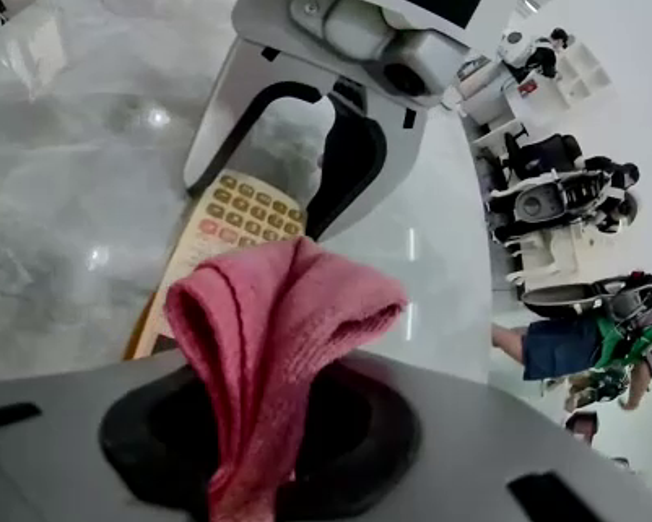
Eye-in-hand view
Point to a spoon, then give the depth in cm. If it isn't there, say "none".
none
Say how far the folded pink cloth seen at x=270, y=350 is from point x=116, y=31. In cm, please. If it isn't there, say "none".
28.2
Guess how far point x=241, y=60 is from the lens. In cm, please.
8.2
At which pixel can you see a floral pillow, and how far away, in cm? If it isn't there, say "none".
none
